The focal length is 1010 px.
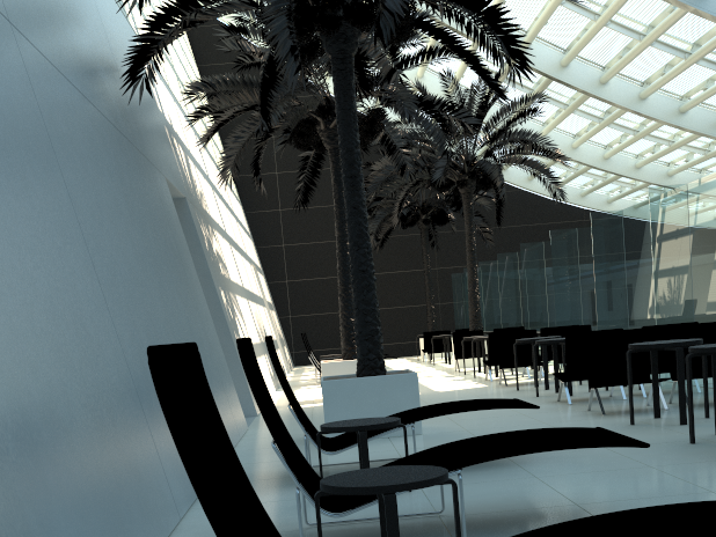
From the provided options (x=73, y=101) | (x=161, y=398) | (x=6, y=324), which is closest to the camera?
(x=161, y=398)

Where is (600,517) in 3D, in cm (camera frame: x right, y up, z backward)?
(81, -83, -329)

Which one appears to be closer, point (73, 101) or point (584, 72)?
point (73, 101)

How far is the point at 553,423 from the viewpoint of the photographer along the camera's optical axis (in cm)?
1037

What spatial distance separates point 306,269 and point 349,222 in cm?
2465

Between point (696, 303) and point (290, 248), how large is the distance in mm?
23433

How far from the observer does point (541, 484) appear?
6.66 meters

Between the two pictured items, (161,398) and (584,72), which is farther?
(584,72)

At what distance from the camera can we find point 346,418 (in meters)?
10.3

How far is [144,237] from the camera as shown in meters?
9.21

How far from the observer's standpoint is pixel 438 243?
118 ft

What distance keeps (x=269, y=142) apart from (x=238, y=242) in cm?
1142

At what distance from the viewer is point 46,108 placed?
6814 millimetres

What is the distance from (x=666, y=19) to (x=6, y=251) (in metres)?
16.7

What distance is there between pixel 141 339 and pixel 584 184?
29918mm

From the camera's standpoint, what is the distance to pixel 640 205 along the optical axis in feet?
50.5

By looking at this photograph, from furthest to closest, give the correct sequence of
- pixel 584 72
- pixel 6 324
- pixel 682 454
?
pixel 584 72
pixel 682 454
pixel 6 324

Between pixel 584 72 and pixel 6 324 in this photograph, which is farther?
pixel 584 72

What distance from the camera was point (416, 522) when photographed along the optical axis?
5715 mm

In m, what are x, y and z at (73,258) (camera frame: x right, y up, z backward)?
(-1.66, 0.05, -6.01)

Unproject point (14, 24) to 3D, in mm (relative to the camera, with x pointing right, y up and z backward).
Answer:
(-2156, 1501, -6711)

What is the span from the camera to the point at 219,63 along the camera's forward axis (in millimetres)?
35933

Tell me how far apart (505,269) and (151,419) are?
61.7 ft
